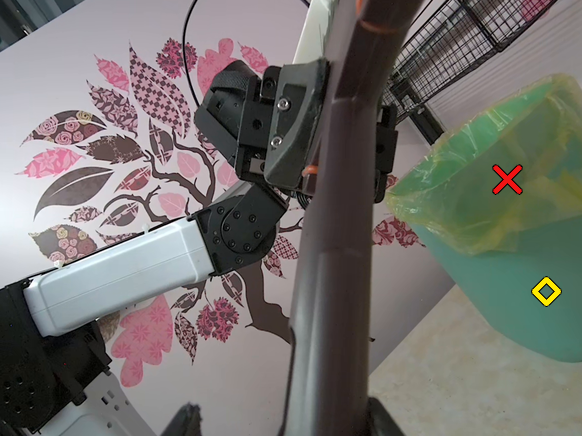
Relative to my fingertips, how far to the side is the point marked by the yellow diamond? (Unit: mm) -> 300 mm to the right.
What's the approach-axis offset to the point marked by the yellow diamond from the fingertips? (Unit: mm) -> Approximately 243 mm.
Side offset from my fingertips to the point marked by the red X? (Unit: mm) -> 244 mm to the right.
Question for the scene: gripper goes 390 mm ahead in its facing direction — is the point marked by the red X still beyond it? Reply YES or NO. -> NO.
